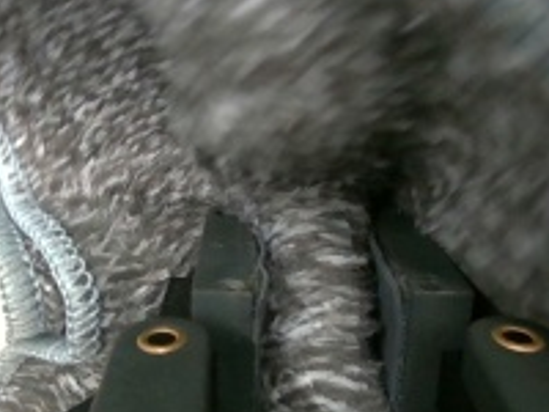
Quick one: depth of pixel (509,399)?
a. 37 millimetres
b. 176 millimetres
c. 104 millimetres
d. 62 millimetres
d

Estimate the camera's range to pixel (234,289).
a. 42 millimetres
b. 78 millimetres
b

camera to pixel (130,402) distance pls
a. 60 millimetres
b. 12 millimetres
c. 27 millimetres
d. 6 millimetres
a

what is distance of pixel (487,383) to the camera
a. 112 millimetres
b. 66 millimetres
b

Depth estimate for pixel (231,372), please.
a. 355 millimetres
b. 762 millimetres
c. 166 millimetres
d. 77 millimetres
d

Can you measure pixel (509,399) to pixel (223,287)?
a. 36 millimetres
b. 147 millimetres
c. 296 millimetres
d. 73 millimetres
a

Quick check: how far is pixel (130,402) from pixel (234,289)?
a. 107 millimetres
b. 235 millimetres
c. 49 millimetres
d. 22 millimetres
d

How far from pixel (487,383) is pixel (231,372)?
a. 71 millimetres
b. 31 millimetres
c. 47 millimetres
b

